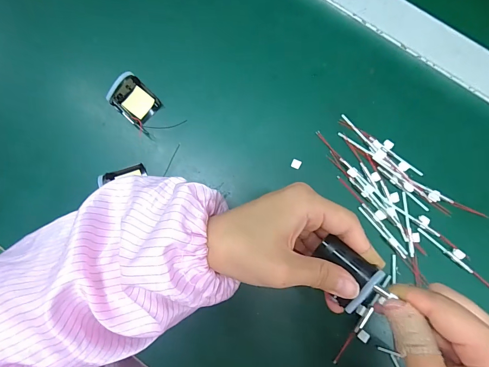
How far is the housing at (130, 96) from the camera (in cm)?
30.3
